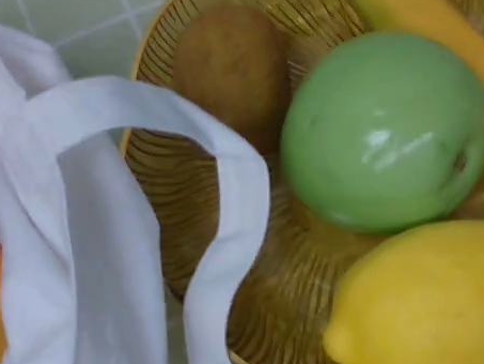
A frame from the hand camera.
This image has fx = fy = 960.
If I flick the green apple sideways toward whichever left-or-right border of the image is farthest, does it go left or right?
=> left
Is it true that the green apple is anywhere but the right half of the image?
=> no
